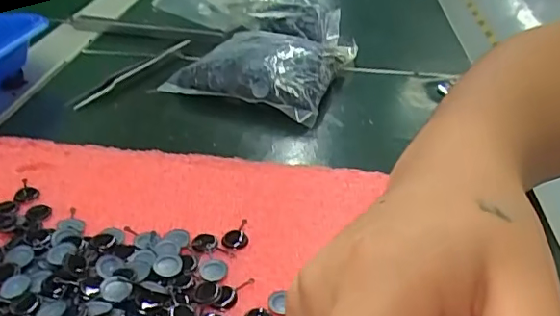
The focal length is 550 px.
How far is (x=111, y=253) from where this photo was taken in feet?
0.696

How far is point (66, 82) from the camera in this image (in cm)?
40.0

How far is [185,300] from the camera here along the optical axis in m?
0.197

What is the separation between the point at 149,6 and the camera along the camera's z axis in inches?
20.93

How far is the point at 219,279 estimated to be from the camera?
0.206m

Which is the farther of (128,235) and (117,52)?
(117,52)

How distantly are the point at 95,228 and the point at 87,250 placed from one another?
0.063 feet

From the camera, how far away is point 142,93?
358mm

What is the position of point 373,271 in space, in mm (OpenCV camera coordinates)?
(20, 24, 118)

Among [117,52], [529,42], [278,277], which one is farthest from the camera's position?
[117,52]

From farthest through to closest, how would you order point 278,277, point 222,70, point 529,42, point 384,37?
point 384,37, point 222,70, point 529,42, point 278,277

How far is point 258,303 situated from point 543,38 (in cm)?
21.0

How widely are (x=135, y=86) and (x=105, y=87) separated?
1.9cm

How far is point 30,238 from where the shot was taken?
215 millimetres

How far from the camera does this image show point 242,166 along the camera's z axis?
27.3 centimetres

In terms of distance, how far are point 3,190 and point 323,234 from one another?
0.481 feet

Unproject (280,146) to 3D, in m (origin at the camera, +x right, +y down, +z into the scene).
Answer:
(0.000, -0.006, 0.308)

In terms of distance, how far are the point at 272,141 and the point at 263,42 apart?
0.319 ft

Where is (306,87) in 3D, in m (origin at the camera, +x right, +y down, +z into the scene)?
(0.016, -0.043, 0.335)

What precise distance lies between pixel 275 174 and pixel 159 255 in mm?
77

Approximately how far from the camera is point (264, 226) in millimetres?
234

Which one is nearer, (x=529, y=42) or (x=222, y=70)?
(x=529, y=42)

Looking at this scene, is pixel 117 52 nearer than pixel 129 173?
No
